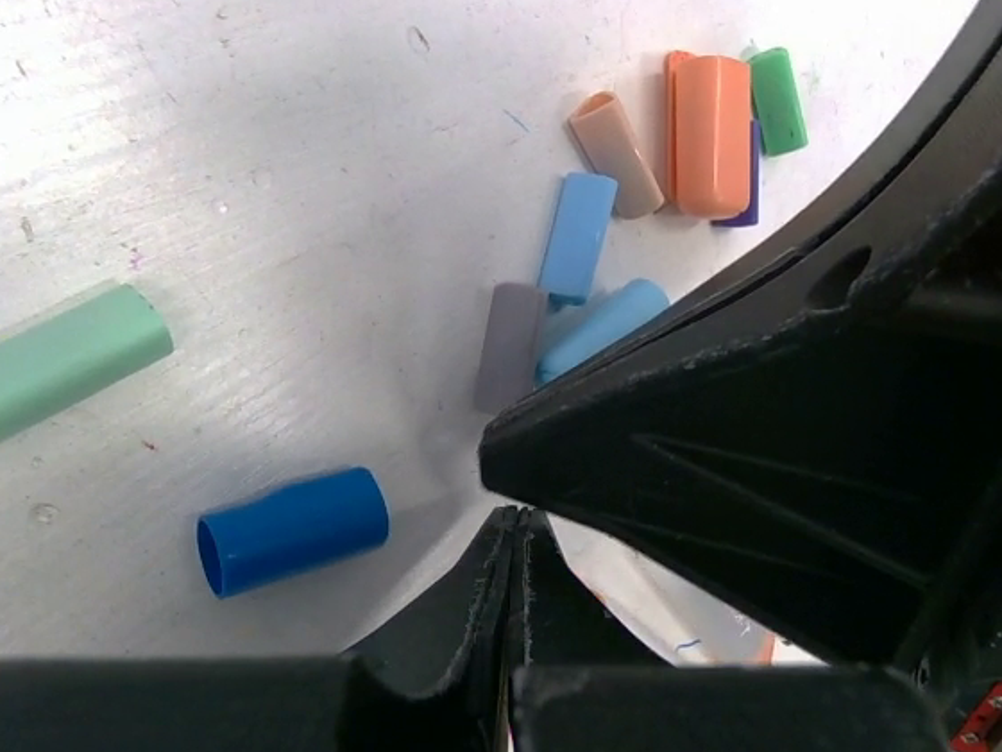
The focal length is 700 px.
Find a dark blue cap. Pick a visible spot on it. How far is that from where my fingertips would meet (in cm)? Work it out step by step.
Where the fingertips would meet: pixel (522, 517), depth ≈ 14.8 cm
Dark blue cap: pixel (317, 521), depth ≈ 12.4 cm
Ahead = object depth − fingertip depth = 12.4 − 14.8 = -2.4 cm
Right of the fingertips ≈ -3.5 cm
Down from the fingertips ≈ -0.3 cm
Total distance = √(ahead² + right² + down²) = √((-2.4)² + (-3.5)² + (-0.3)²) = 4.3 cm
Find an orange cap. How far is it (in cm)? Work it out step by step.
Pixel: (711, 86)
Edges: (707, 56), (712, 218)
Size in the image = √((712 − 707)² + (218 − 56)²) = 162 px
Physical size ≈ 4.0 cm
Distance from the camera = focal length × physical size ÷ size in the image = 700 × 4.0 ÷ 162 = 17.3 cm
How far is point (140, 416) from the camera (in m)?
0.115
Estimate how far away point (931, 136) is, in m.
0.083
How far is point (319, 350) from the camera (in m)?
0.134
